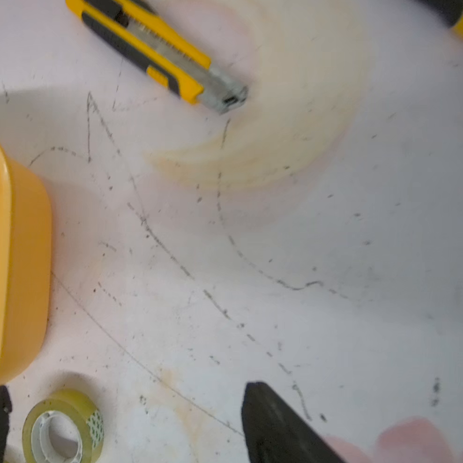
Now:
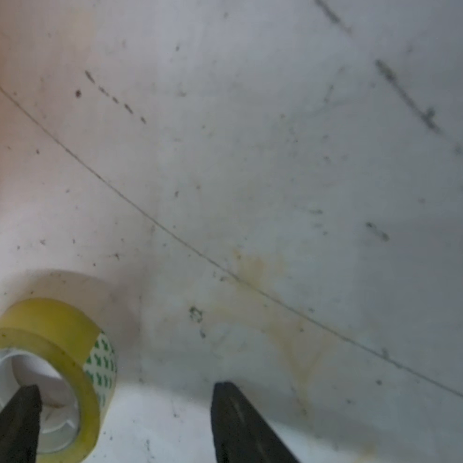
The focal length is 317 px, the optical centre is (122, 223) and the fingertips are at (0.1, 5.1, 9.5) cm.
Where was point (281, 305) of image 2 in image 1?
[180, 395]
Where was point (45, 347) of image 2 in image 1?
[69, 409]
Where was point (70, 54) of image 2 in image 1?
[92, 274]
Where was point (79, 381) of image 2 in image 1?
[83, 429]
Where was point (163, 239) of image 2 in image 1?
[127, 358]
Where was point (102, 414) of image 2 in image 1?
[92, 453]
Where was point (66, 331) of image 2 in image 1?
[80, 402]
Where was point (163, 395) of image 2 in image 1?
[127, 451]
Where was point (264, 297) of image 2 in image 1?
[173, 391]
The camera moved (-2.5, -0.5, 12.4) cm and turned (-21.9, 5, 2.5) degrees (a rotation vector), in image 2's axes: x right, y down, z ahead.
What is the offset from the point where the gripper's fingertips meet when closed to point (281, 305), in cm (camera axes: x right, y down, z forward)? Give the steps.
In image 1: (180, 395)
Lens distortion: small
Without the rotation = (180, 395) rotated by (21.9, -5, -2.5) degrees = (151, 257)
Shift in x = 151 - 281 = -130 px
Pixels from centre = 151 - 122 = 29 px
Depth = (focal length * move right - pixels from centre * move ahead) / shift = (317 * (-2.5) - 29 * 12.4) / (-130) = (-792.5 - 359.6) / (-130) = -1152.1 / (-130) = 8.9 cm
Right of the camera ~ 4.5 cm
Down from the camera ~ 2.1 cm
Offset = (right, down, depth) - fingertips = (4.5, 2.1, 8.9) - (0.1, 5.1, 9.5) = (4.4, -3.0, -0.6) cm
If I closed now, would that point be between the fingertips? no
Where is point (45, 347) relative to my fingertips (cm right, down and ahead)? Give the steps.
In image 1: (69, 409)
Lens distortion: small, but non-square pixels can throw off triangulation
Estimated depth ~ 9.1 cm
Right of the camera ~ -2.2 cm
Down from the camera ~ 3.3 cm
Offset = (right, down, depth) - fingertips = (-2.2, 3.3, 9.1) - (0.1, 5.1, 9.5) = (-2.3, -1.8, -0.4) cm
If I closed now, would that point be between the fingertips? maybe
